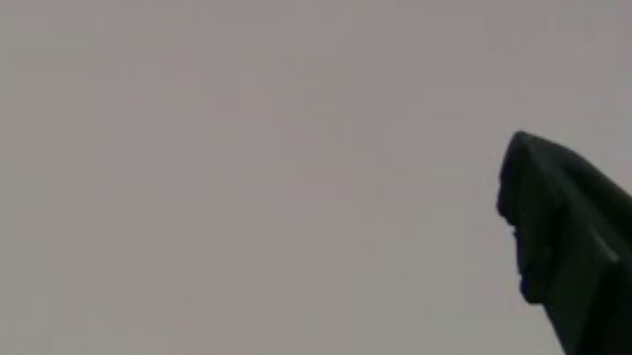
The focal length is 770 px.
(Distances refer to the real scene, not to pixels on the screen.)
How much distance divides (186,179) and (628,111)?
0.875 ft

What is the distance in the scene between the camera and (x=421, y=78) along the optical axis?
1.604 ft

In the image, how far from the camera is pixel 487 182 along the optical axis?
0.421 meters

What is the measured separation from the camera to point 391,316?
0.346 meters

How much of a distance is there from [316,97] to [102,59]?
0.133 metres

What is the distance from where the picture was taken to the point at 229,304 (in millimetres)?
335

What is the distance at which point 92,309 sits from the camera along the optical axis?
32.2 centimetres

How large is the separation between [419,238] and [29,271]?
0.603 ft

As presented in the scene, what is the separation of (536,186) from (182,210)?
273 millimetres

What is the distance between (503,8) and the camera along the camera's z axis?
1.908 feet

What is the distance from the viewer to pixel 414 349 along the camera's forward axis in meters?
0.336

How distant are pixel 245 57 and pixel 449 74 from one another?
12.5 cm

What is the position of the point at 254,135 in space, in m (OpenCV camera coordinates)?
(-0.035, -0.023, 0.424)

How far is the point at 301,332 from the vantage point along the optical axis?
1.089 ft

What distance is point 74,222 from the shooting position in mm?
356

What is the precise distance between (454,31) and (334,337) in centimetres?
27.9

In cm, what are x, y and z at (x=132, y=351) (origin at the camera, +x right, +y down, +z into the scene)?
(-7.6, 7.2, 31.0)

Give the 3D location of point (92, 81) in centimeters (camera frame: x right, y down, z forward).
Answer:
(-13.3, -5.8, 44.4)
